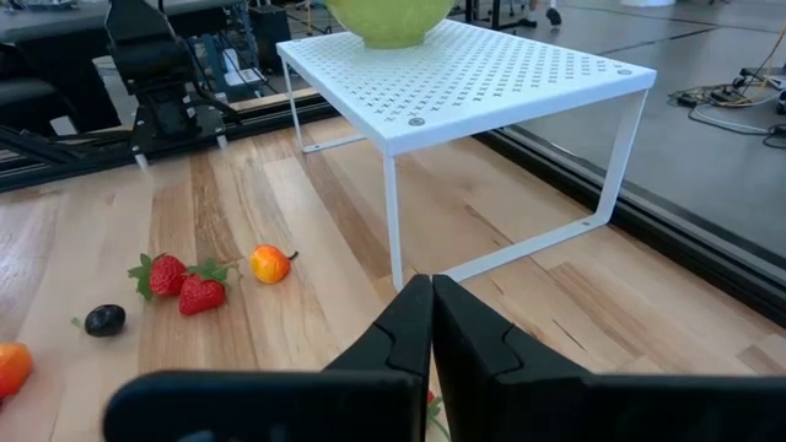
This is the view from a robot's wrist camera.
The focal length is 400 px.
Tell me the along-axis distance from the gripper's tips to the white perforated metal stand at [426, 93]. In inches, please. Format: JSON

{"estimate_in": 8}

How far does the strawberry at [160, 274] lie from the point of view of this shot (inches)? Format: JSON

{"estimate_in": 12}

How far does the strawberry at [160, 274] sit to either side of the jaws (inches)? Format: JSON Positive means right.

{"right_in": -8}

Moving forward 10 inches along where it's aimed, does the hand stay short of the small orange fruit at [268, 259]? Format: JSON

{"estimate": false}

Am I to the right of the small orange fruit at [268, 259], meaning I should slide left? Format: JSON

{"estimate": true}

